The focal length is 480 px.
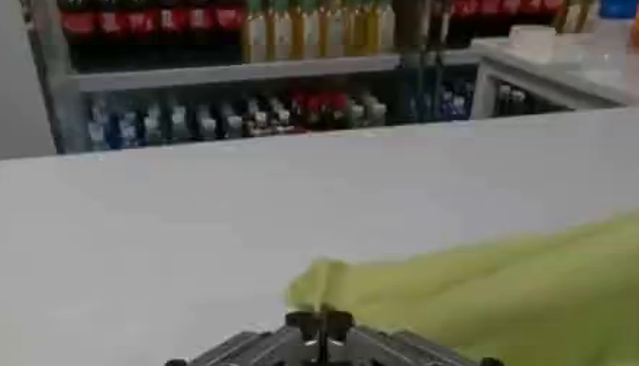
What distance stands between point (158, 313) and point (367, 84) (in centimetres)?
136.8

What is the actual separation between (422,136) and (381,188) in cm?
16.2

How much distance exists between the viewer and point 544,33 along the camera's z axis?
3.848ft

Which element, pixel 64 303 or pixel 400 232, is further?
pixel 400 232

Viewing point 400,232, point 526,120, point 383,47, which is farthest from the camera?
point 383,47

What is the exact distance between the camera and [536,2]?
1480mm

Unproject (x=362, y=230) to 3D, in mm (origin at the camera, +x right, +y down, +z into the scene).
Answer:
(37, 42, 417)

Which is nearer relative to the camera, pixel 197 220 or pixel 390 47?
pixel 197 220

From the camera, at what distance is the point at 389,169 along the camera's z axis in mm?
530

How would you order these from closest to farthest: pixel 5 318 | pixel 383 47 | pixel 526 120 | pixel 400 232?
pixel 5 318 → pixel 400 232 → pixel 526 120 → pixel 383 47

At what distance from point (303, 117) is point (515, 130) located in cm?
80.3

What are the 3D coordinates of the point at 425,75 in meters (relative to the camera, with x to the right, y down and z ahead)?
(0.286, -0.291, 1.335)

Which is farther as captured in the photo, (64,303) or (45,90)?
(45,90)

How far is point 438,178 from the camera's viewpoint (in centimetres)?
51.3

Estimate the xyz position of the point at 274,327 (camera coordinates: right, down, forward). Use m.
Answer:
(-0.030, 0.095, 0.307)

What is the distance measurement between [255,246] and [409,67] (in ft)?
3.581

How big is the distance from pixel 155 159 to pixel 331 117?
0.908m

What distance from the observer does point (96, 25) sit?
1.146 metres

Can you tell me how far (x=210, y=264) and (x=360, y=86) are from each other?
4.291ft

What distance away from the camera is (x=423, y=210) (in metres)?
0.451

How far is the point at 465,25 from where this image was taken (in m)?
1.457

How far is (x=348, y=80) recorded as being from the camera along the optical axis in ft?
5.255

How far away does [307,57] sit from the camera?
1327 mm
